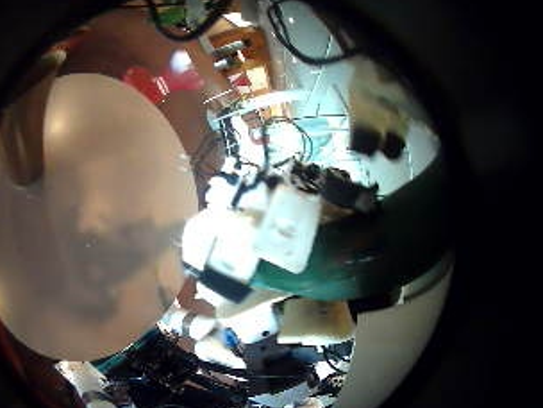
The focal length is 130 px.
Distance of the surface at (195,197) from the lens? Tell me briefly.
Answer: The surface at (195,197) sits about 0.547 m away.
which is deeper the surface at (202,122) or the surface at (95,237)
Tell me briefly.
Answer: I think the surface at (202,122).
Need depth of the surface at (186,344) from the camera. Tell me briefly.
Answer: About 0.828 m from the camera.
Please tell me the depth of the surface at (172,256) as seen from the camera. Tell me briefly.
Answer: Roughly 0.350 m from the viewpoint.
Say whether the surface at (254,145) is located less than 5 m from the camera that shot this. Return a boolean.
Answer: true
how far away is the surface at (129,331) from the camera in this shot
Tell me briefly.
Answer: Estimated at 0.104 m.
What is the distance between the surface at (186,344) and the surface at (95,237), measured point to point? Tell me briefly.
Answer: About 1.869 m, straight-line.
